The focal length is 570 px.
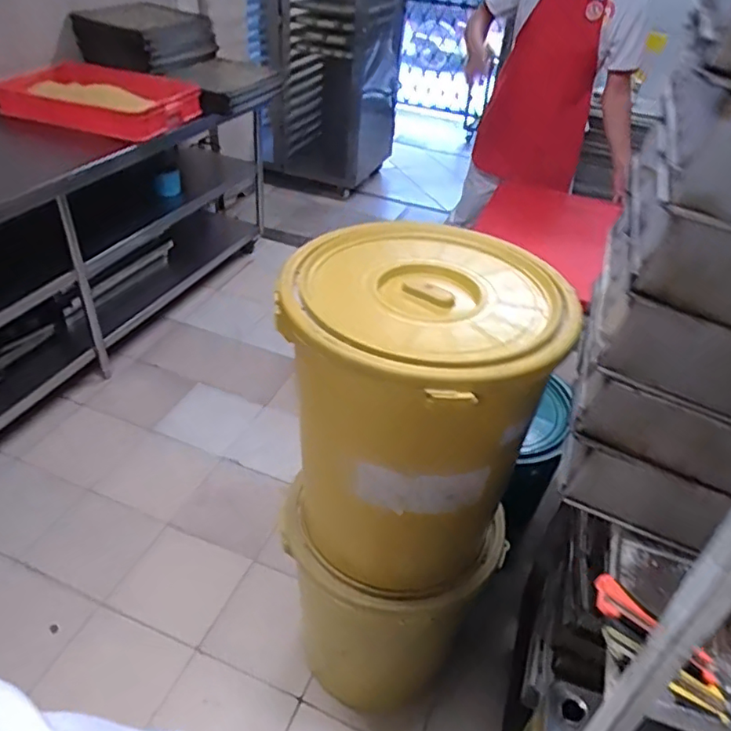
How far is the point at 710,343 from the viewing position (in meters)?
0.561

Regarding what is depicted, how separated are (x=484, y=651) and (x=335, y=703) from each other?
403 mm

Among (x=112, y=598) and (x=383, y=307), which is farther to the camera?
(x=112, y=598)

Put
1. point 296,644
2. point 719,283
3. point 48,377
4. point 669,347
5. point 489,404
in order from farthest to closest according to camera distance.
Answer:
point 48,377
point 296,644
point 489,404
point 669,347
point 719,283

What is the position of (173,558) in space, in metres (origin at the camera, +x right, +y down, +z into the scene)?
(-0.596, 0.598, 1.778)

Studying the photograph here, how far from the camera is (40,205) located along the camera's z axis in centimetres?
182.1

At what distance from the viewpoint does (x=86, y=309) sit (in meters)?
2.346

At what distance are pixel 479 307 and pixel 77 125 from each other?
2.263 m

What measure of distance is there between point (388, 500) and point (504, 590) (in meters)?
0.830

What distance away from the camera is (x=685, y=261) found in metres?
0.523

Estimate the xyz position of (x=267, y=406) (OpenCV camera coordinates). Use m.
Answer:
(-0.396, 0.167, 2.321)

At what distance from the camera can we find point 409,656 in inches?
56.98

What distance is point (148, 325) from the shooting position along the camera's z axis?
2.634m

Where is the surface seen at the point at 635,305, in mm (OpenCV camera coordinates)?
(268, -60, 569)

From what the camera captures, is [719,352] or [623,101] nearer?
[719,352]

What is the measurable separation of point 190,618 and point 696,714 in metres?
1.378

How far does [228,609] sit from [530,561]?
0.864 meters

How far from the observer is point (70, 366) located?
2.216 meters

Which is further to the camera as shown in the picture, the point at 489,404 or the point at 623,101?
the point at 623,101

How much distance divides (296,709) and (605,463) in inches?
45.21

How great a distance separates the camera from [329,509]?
3.373 feet

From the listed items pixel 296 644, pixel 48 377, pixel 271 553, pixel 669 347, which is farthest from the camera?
pixel 48 377

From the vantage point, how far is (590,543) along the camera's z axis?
1078mm
